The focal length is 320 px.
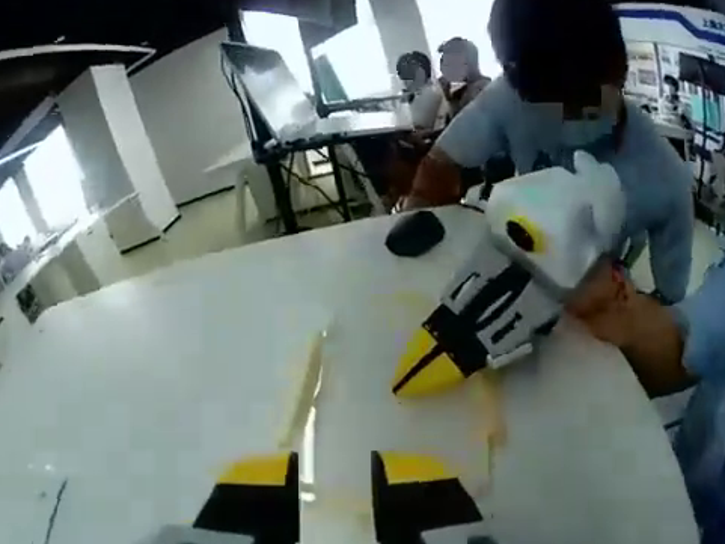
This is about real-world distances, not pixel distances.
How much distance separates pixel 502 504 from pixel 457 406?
84 mm

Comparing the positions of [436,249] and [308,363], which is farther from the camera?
[436,249]

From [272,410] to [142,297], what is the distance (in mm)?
403

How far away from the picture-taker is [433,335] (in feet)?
0.696

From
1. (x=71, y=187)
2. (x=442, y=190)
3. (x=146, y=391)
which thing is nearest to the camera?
(x=146, y=391)

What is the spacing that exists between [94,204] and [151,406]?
175.10 inches

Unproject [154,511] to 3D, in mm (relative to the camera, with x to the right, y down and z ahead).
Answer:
(-163, 189, 158)

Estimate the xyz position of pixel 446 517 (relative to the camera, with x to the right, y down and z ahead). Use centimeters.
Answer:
(2.4, 6.3, 6.3)

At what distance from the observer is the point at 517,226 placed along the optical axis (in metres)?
0.167

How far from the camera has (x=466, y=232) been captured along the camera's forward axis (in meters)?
0.430

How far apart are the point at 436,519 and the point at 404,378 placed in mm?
148

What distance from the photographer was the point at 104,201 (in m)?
3.056

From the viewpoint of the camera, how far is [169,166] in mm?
3879

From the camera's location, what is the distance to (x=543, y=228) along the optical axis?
152 millimetres

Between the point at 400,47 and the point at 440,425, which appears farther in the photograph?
the point at 400,47

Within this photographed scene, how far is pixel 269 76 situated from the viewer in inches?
22.94

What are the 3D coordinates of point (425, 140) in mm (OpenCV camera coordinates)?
(402, -814, 1834)

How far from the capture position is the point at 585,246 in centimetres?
14.9

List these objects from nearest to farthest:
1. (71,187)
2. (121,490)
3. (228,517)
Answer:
(228,517)
(121,490)
(71,187)

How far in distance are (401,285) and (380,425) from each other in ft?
0.566

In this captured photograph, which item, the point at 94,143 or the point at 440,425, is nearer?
the point at 440,425

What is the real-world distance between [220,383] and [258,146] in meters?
0.551

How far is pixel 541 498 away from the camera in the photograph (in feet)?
0.457
